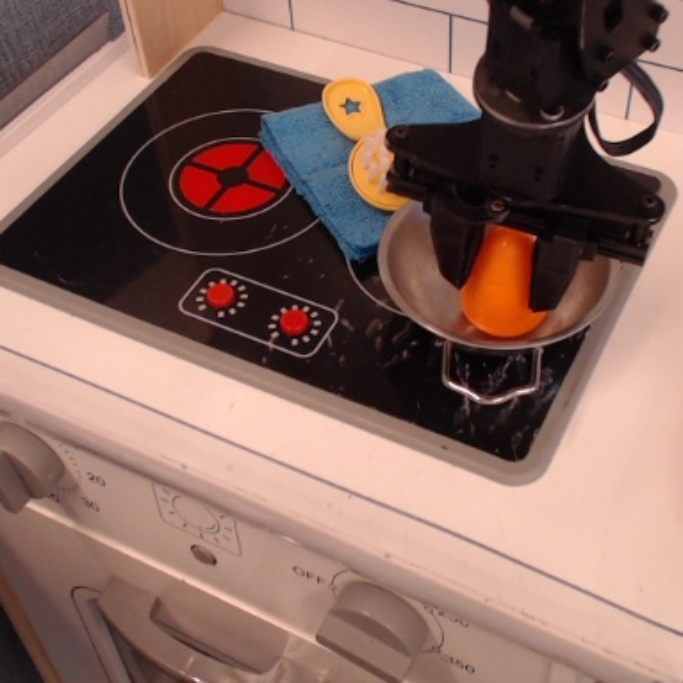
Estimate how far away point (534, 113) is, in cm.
34.2
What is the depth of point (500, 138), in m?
0.362
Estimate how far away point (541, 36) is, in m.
0.319
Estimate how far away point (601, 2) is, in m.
0.302
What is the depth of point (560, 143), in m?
0.356
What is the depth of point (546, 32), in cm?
31.6
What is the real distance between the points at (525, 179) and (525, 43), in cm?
6.0
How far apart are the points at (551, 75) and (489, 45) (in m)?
0.025
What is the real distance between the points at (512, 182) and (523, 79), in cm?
5.0
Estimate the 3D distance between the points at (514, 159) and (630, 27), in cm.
6.3
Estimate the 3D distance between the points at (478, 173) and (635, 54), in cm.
7.1
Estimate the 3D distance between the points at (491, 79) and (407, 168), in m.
0.068
